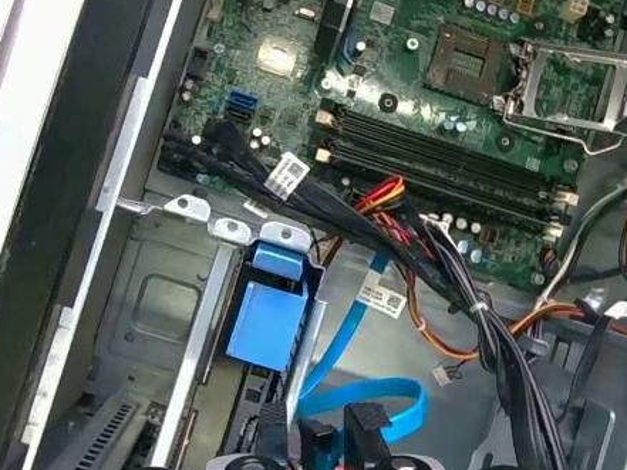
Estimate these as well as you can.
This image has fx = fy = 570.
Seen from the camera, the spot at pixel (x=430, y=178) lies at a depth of 32.9 centimetres.
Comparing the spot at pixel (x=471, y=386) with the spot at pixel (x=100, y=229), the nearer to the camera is the spot at pixel (x=100, y=229).
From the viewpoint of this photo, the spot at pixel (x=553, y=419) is 26.5 centimetres away.
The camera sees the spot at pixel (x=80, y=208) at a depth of 16.9 centimetres.
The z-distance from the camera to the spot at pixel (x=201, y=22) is 32.5 centimetres.
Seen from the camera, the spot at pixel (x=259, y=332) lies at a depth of 19.2 centimetres.
